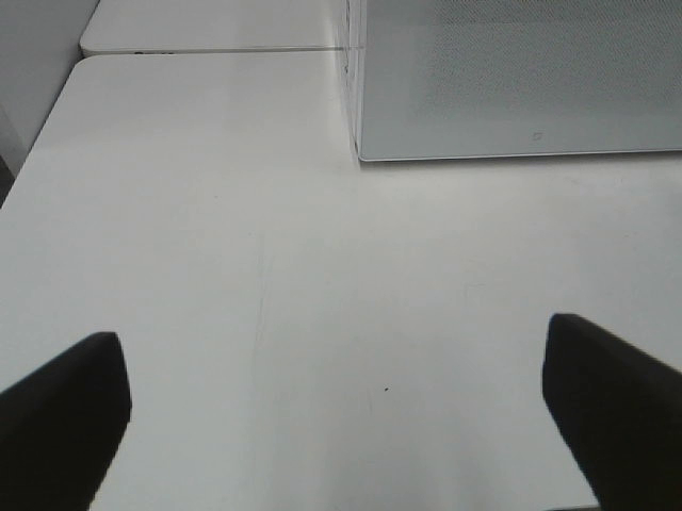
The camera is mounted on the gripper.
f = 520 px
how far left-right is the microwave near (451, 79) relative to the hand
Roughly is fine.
right 0.10m
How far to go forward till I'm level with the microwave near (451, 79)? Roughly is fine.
0.38m
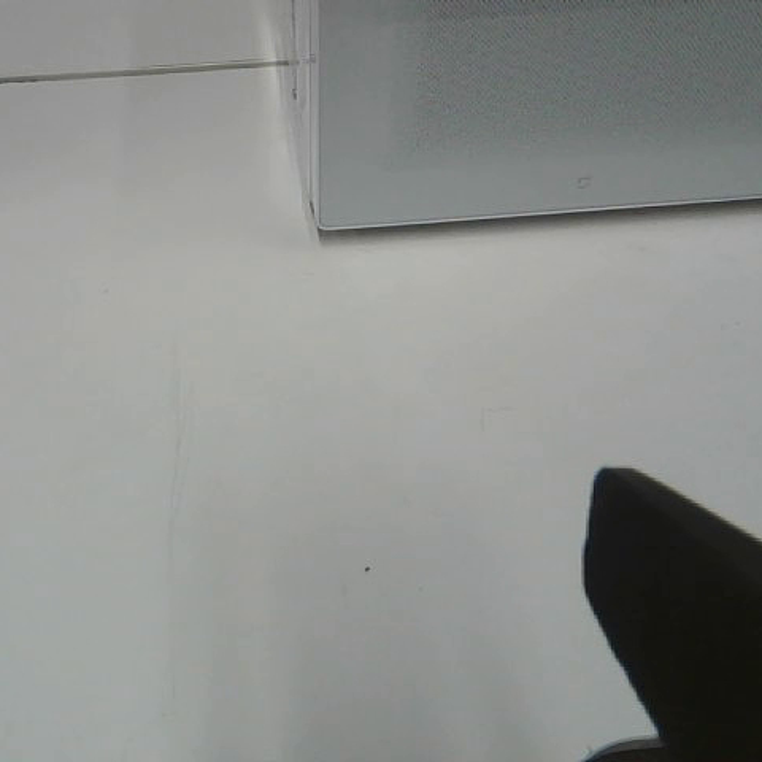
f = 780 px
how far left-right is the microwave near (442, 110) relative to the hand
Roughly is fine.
right 0.10m
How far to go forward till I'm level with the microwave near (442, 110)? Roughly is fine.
0.38m
